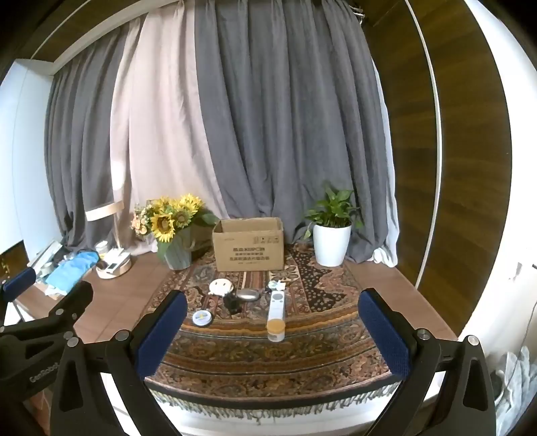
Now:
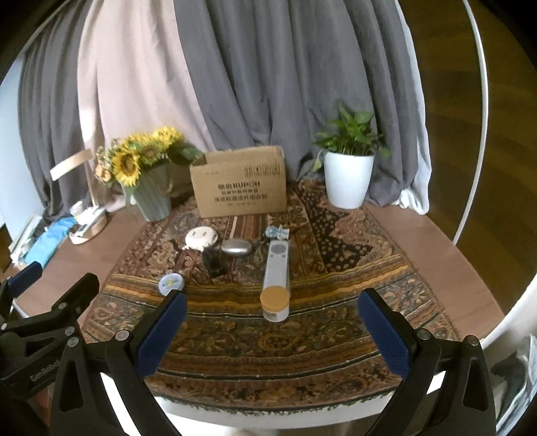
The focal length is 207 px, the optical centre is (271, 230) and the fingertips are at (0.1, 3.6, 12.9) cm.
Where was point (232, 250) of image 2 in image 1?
[245, 296]
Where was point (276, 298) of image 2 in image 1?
[277, 325]
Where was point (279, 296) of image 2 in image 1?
[278, 324]
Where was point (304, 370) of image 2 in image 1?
[294, 369]
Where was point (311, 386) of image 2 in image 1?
[299, 378]
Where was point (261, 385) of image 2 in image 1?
[267, 377]
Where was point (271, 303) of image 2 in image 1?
[273, 328]
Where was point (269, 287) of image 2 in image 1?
[272, 319]
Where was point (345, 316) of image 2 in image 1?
[321, 338]
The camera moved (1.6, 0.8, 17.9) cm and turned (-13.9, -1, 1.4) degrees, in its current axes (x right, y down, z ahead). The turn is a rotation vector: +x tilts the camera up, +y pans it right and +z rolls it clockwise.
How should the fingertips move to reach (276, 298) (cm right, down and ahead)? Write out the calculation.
In image 1: (277, 325)
Lens distortion: too large to triangulate
Depth by eye: about 26.9 cm
Right of the camera: about 0.7 cm
Down from the camera: about 9.2 cm
Offset = (right, down, depth) - fingertips = (0.7, 9.2, 26.9) - (0.1, 3.6, 12.9) = (0.6, 5.6, 14.0) cm
Is that point where the fingertips would close? no
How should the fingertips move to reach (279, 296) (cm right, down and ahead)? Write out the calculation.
In image 1: (278, 324)
Lens distortion: too large to triangulate
Depth by eye: about 27.2 cm
Right of the camera: about 1.0 cm
Down from the camera: about 9.0 cm
Offset = (right, down, depth) - fingertips = (1.0, 9.0, 27.2) - (0.1, 3.6, 12.9) = (0.9, 5.4, 14.3) cm
Is that point where the fingertips would close? no
